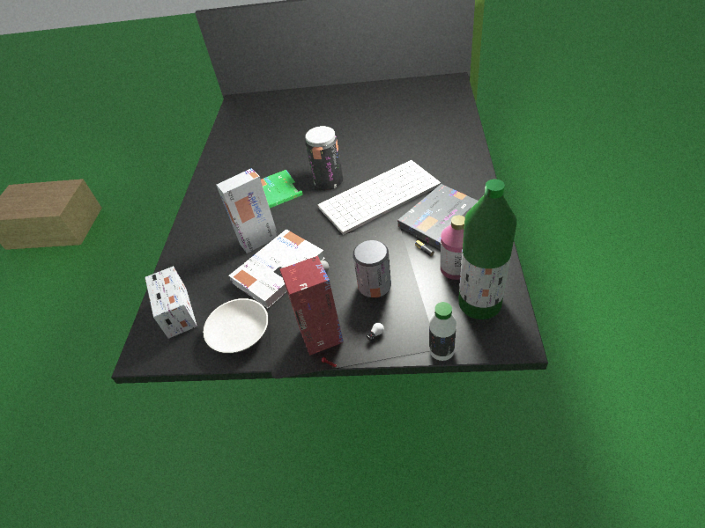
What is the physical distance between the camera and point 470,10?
60.32 inches

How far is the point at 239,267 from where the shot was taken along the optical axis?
1.125 metres

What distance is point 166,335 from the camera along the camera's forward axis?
1037 mm

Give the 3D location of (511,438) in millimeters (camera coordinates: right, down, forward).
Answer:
(553, 608, 1690)

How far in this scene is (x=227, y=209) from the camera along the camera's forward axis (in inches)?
43.85

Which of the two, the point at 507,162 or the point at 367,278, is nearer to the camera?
the point at 367,278

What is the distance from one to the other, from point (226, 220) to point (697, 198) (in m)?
2.295

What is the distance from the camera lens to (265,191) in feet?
4.391

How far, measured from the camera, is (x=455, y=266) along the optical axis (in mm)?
1034

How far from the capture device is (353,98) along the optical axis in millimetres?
1648

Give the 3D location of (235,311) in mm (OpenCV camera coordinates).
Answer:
(-255, 105, 1061)

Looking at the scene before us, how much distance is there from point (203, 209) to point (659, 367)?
1.705 m

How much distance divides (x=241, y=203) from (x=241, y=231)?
77 millimetres

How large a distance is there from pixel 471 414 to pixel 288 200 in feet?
3.421

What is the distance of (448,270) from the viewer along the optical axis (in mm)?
1052

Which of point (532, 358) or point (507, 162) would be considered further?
point (507, 162)

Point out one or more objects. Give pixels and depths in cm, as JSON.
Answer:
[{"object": "box", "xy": [248, 209], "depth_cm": 111.9}, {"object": "bowl", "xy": [235, 326], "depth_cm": 104.3}, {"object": "bottle", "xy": [486, 253], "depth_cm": 84.6}, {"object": "book", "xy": [267, 265], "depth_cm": 112.1}]

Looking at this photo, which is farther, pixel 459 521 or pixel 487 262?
pixel 459 521
